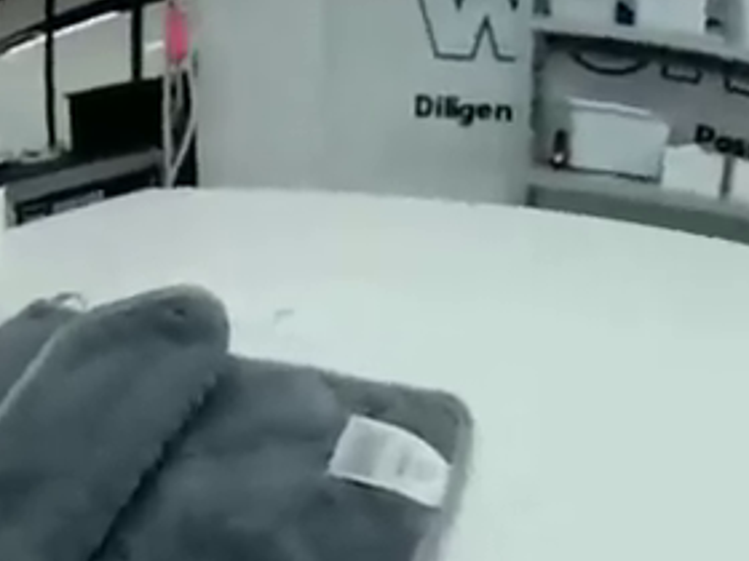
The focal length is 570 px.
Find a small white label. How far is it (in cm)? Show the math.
Location: (375, 455)
Opposite edges: (338, 443), (448, 478)
Size in the image = sqrt((448 - 338)^2 + (478 - 443)^2) = 115 px
Physical size ≈ 5.1 cm
Depth = focal length * physical size / size in the image = 570 * 5.1 / 115 = 25.3 cm
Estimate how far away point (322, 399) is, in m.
0.300
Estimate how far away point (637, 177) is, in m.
1.912
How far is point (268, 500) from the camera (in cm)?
22.2
